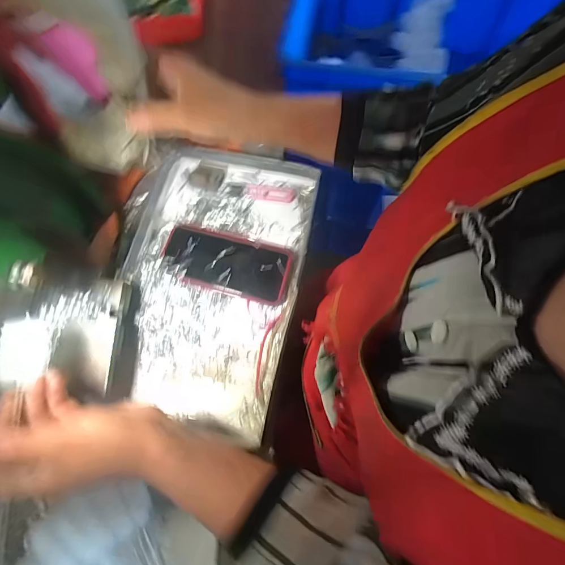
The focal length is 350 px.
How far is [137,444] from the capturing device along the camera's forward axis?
0.255 metres

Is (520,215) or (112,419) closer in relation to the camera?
(520,215)

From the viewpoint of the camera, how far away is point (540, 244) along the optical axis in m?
0.144

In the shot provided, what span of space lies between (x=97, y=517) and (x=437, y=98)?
0.488 meters

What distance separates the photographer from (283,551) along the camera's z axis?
24.1 cm

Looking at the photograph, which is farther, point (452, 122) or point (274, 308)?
point (274, 308)

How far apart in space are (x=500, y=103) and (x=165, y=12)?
55.7 centimetres

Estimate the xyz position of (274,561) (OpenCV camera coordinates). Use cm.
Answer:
(-0.5, 19.4, 24.0)

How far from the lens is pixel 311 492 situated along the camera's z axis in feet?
0.917

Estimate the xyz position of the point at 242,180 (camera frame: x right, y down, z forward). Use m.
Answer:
(-0.058, -0.145, 0.495)

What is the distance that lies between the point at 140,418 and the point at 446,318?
0.237 metres

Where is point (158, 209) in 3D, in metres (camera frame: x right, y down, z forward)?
(-0.179, -0.106, 0.503)

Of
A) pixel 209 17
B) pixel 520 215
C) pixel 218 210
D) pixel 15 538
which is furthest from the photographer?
pixel 209 17

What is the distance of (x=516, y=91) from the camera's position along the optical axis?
0.613 ft

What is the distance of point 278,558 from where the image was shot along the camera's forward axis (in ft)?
0.785

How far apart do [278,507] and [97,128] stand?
0.385 m

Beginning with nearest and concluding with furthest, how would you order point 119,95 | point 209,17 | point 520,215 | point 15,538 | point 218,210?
point 520,215 → point 119,95 → point 15,538 → point 218,210 → point 209,17

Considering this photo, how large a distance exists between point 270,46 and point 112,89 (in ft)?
1.722

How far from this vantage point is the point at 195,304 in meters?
0.426

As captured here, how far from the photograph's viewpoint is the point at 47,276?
35.5cm

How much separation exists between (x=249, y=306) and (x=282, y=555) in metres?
0.253

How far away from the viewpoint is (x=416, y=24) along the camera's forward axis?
2.276 feet

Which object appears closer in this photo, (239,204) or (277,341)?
(277,341)
